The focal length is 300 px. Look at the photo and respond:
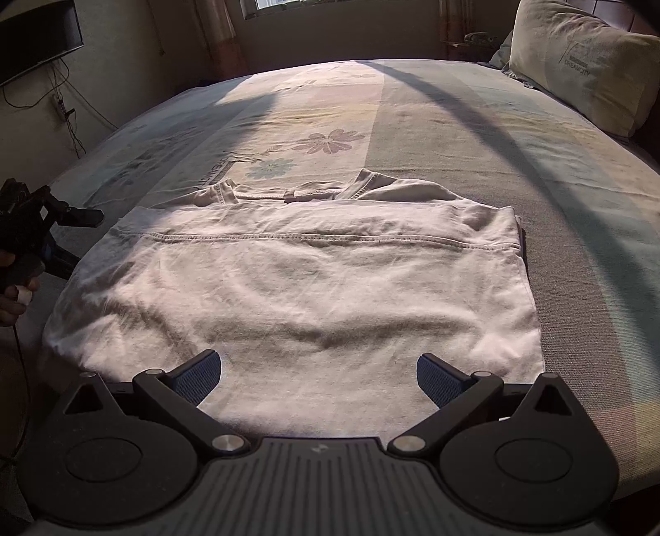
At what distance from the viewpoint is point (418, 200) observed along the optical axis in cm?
29.7

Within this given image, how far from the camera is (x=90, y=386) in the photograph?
0.064 m

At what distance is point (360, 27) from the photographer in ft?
5.974

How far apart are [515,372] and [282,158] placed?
412 mm

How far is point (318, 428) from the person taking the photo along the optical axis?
16.3cm

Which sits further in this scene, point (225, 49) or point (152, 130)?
point (225, 49)

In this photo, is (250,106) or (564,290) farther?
(250,106)

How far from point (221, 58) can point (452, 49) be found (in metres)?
1.880

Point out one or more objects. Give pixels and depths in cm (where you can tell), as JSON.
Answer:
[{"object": "pillow", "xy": [585, 62]}, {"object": "white T-shirt", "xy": [288, 284], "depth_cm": 24.1}, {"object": "floral sheet", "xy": [330, 139], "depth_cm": 45.8}, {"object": "dark screen", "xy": [37, 37]}]

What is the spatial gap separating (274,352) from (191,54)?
3024 mm

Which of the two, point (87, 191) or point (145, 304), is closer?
point (145, 304)

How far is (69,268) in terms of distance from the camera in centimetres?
29.6

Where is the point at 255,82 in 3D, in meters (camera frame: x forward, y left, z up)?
(1.100, 0.278, 0.859)

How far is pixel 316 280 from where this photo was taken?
23.9 cm

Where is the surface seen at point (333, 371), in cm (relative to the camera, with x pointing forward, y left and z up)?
(18.8, -0.9, -5.7)

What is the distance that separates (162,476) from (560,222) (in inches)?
14.53

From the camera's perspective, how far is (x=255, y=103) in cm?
72.4

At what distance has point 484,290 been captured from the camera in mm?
203
